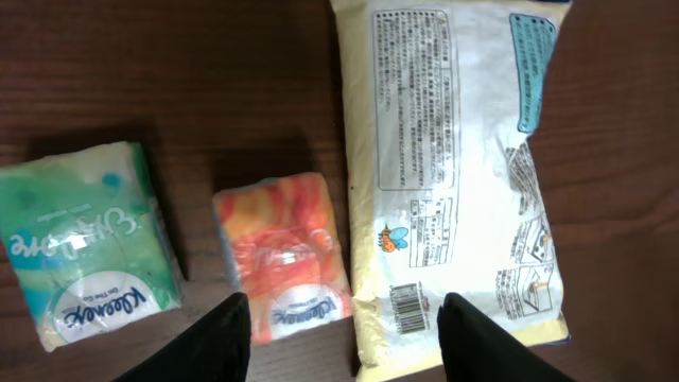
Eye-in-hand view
### Am I, at my fingertips, closer than 70 millimetres to the green packet at column 83, row 231? Answer yes or no.
no

### Must the end effector translate rightward to align with the orange tissue pack at column 274, row 213? Answer yes or no.
no

### Compare the white printed packet at column 447, row 58 and the barcode strip at column 404, row 295: which is nearer the fingertips?
the barcode strip

### What's the approach-axis offset to the orange tissue pack at column 274, row 213 from the fingertips? Answer in millimeters. No need to be exact. Write numbers in words.
sixty-two millimetres

